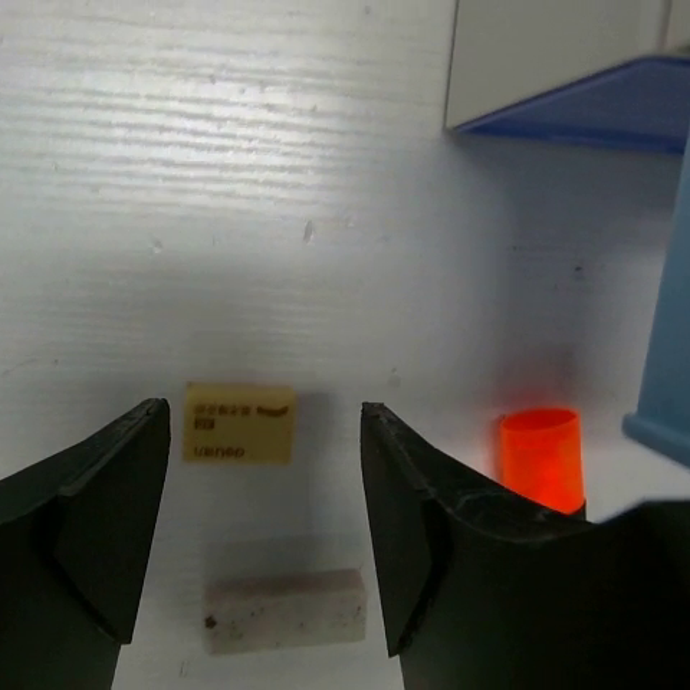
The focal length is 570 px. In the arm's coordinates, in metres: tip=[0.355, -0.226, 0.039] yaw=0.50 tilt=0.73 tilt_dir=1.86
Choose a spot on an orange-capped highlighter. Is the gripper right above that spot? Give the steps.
Orange-capped highlighter: at (541, 439)
Where the gripper would land: (254, 399)
Error right in the picture ≈ 0.090 m
Error up in the picture ≈ -0.016 m
Picture right, in the arm's axes = (cos(yaw), sin(yaw)) = (cos(0.50), sin(0.50)) = (0.878, 0.479)
Picture up, in the arm's axes = (-sin(yaw), cos(yaw)) = (-0.479, 0.878)
Move = error right × picture right + error up × picture up = 0.090 × (0.878, 0.479) + (-0.016) × (-0.479, 0.878) = (0.087, 0.029) m
Goal = tip + move = (0.355, -0.226) + (0.087, 0.029) = (0.442, -0.197) m
Distance to move = √(0.087² + 0.029²) = 0.092 m
Lined up (within 0.02 m)? 0.092 ≥ 0.02, so no
